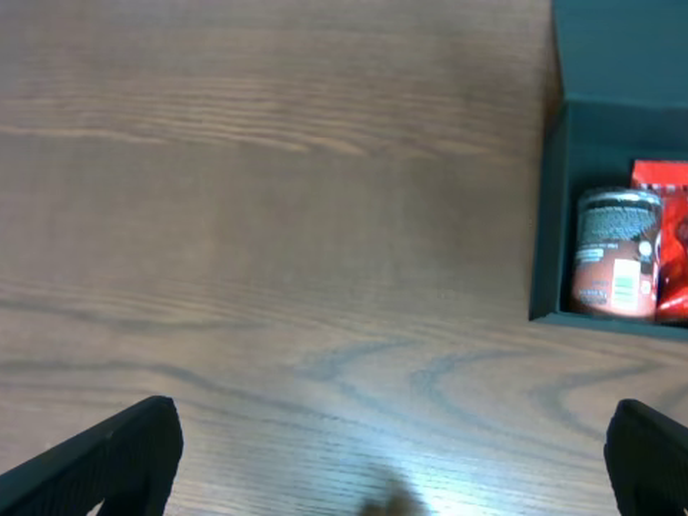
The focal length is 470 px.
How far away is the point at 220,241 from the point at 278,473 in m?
0.23

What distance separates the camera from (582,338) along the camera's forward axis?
398 millimetres

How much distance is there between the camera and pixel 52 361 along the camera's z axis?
1.604 ft

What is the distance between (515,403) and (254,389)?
0.783ft

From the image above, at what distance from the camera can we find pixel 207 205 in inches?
19.46

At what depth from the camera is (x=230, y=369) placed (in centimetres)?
45.3

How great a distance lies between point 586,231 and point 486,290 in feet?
0.34

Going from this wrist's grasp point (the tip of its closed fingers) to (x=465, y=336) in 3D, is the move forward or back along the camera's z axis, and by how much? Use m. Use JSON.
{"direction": "forward", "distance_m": 0.324}

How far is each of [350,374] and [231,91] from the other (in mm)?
328

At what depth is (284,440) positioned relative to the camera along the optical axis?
0.43m

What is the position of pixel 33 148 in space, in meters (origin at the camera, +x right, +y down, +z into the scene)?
(-0.343, -0.122, 0.549)

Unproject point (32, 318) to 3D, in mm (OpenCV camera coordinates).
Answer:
(-316, 62, 503)

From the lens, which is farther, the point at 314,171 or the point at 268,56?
the point at 268,56

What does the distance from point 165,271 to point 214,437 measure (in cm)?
17.0

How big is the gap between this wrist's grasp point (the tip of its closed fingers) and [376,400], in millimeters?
341

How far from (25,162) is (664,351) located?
2.235ft

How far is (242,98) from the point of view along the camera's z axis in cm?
51.4

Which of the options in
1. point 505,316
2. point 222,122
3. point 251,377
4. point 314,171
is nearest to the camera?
point 505,316

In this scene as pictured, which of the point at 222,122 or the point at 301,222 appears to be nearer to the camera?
the point at 301,222

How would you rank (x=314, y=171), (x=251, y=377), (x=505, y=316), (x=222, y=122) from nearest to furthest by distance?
(x=505, y=316) < (x=251, y=377) < (x=314, y=171) < (x=222, y=122)

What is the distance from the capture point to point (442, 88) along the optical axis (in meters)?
0.47

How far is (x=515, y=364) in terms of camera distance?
40.5 cm

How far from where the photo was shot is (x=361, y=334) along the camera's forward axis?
17.19 inches

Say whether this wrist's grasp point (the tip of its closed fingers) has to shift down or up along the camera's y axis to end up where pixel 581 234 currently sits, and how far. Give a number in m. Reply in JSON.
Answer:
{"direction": "up", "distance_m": 0.053}

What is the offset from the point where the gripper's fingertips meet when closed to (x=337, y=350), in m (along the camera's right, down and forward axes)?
(-0.013, 0.053, 0.343)

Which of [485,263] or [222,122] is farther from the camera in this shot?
[222,122]

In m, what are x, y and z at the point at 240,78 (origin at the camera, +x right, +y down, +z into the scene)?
(-0.112, -0.196, 0.520)
